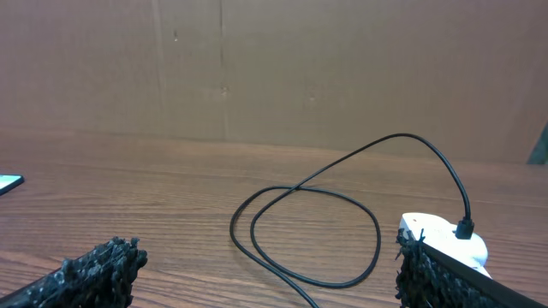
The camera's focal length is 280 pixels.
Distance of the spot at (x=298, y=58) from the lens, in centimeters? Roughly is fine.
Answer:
56cm
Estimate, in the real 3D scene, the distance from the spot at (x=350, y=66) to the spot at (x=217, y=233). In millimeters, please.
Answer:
403mm
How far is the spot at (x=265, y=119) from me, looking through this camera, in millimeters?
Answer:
620mm
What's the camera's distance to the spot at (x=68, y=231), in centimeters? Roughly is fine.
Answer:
37cm
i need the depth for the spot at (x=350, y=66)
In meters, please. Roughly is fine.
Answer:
0.55m
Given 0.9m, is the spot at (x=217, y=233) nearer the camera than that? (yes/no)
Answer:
yes
